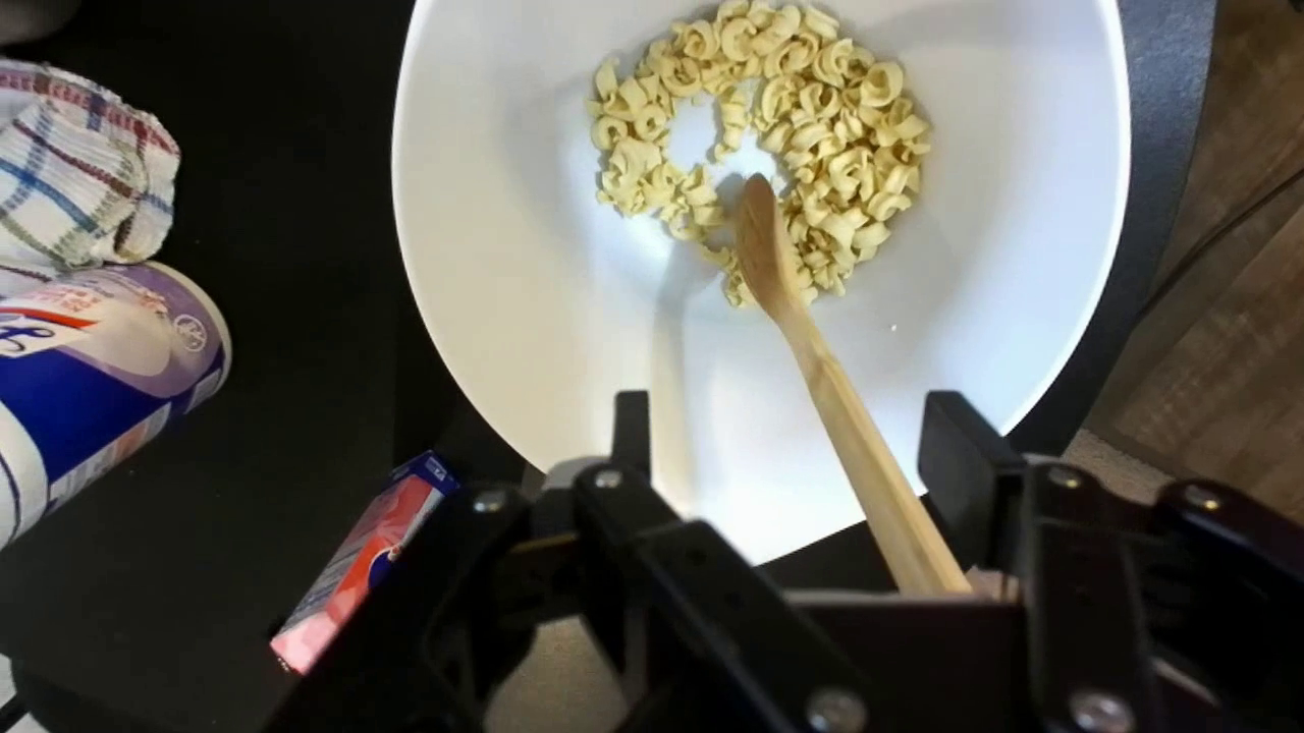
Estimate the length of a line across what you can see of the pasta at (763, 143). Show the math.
Real size ≈ 14.8 cm
Edge pixels: (646, 52), (886, 239)
Size in the image = √((886 − 646)² + (239 − 52)²) = 304 px
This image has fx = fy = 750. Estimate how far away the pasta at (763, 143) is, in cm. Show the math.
Distance from the camera = focal length × real size ÷ size in the image = 750 × 14.8 ÷ 304 = 36.5 cm
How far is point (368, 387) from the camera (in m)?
0.517
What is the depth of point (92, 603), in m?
0.619
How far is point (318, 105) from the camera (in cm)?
44.2
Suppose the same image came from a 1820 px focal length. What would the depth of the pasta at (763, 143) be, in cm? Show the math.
Distance from the camera = focal length × real size ÷ size in the image = 1820 × 14.8 ÷ 304 = 88.6 cm
